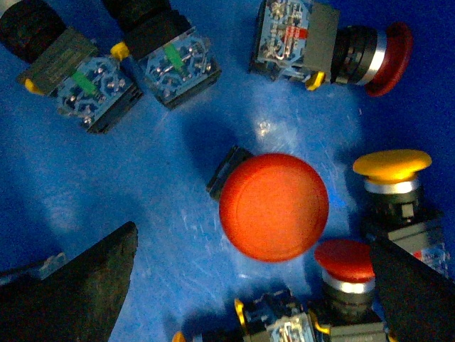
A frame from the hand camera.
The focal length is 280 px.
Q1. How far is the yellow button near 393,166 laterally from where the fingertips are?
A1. Right by 7.7 centimeters

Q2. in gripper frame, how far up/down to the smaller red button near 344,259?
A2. Down by 4.6 centimeters

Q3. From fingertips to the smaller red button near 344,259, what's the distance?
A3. 7.8 centimeters

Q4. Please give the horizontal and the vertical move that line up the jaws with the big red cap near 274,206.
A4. Right by 0.6 centimeters; up by 1.4 centimeters

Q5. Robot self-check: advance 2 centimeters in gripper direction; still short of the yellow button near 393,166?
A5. Yes

